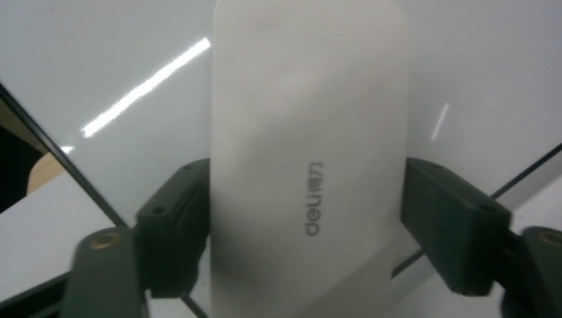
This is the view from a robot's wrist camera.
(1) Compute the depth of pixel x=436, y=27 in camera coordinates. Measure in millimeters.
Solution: 115 millimeters
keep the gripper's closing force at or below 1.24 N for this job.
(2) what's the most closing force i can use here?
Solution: you can use up to 1.24 N of closing force.
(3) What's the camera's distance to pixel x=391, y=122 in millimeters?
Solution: 92 millimeters
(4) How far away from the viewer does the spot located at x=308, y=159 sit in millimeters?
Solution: 90 millimeters
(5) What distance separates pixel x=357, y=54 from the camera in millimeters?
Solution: 89 millimeters
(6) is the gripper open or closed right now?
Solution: open, jaws apart
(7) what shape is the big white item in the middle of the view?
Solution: it's a long rectangle with rounded corners.
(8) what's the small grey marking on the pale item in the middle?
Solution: a deli brand logo
